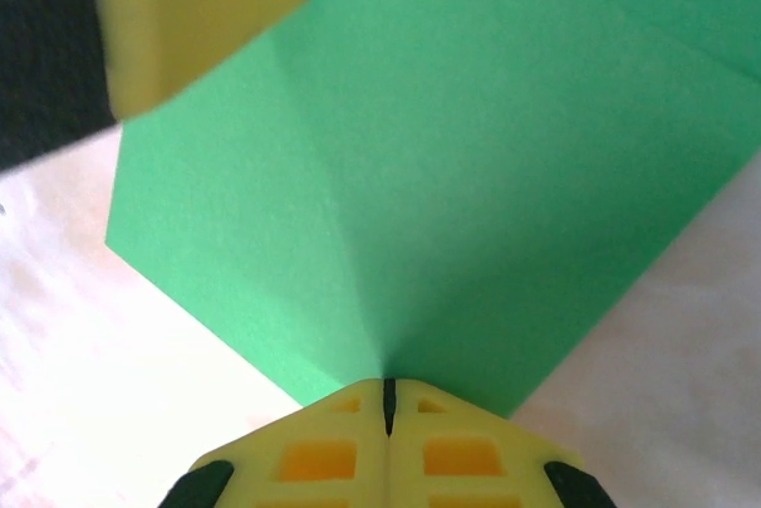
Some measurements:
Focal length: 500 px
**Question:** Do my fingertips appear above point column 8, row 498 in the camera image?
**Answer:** yes

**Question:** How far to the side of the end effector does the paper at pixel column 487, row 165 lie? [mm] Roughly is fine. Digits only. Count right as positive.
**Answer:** +14

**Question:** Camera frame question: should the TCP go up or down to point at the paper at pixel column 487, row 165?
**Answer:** up

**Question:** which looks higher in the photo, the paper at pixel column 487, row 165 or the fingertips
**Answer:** the paper at pixel column 487, row 165

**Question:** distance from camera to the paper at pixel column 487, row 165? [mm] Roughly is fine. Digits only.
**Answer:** 73

